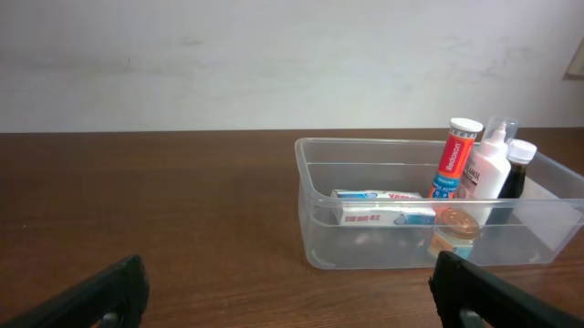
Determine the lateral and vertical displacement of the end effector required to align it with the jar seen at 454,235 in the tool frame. Right: 166 mm, then down: 126 mm.
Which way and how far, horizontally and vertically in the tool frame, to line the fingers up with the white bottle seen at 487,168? Right: 231 mm, then down: 84 mm.
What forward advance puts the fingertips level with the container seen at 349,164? Approximately 275 mm.
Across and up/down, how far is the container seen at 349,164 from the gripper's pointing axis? Right: 74 mm, then down: 97 mm.
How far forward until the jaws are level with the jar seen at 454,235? Approximately 168 mm.
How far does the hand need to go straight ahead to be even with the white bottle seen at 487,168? Approximately 240 mm.
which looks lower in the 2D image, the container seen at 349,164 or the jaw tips The jaw tips.
